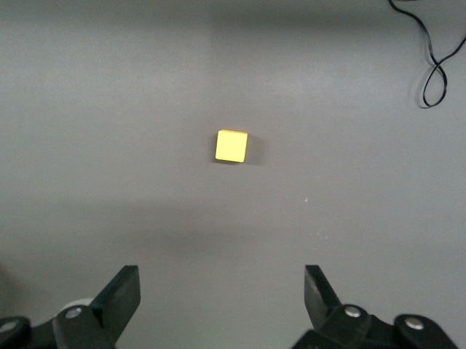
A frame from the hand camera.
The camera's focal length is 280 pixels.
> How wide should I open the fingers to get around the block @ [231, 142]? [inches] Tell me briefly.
Approximately 2.0 in.
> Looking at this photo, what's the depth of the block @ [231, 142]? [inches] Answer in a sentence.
That's 19.6 in.
